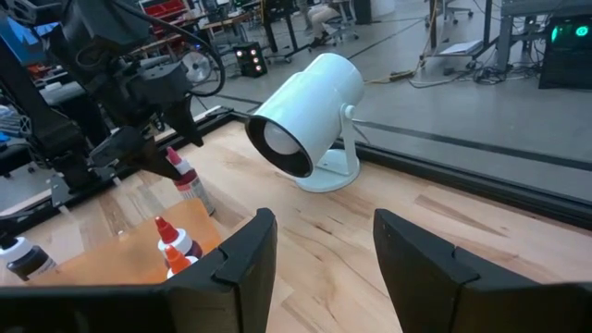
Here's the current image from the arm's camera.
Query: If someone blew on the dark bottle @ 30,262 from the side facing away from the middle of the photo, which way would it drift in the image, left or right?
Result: right
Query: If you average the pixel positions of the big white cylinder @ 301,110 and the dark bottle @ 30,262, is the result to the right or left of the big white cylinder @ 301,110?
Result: left
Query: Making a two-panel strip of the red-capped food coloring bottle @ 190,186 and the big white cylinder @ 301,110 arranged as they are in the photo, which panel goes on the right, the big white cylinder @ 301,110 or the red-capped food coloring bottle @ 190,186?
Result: the big white cylinder
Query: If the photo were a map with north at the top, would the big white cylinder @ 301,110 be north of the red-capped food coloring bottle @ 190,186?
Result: yes
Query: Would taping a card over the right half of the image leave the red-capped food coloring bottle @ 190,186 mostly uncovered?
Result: yes
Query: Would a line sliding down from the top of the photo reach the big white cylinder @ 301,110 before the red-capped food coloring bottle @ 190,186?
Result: yes
